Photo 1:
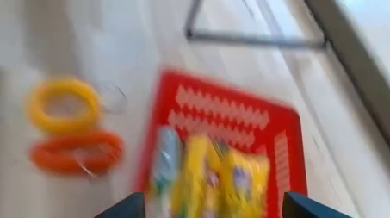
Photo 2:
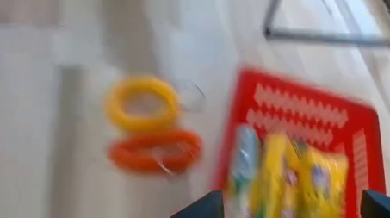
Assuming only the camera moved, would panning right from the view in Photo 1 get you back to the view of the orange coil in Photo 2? No.
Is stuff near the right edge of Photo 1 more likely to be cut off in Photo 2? Yes.
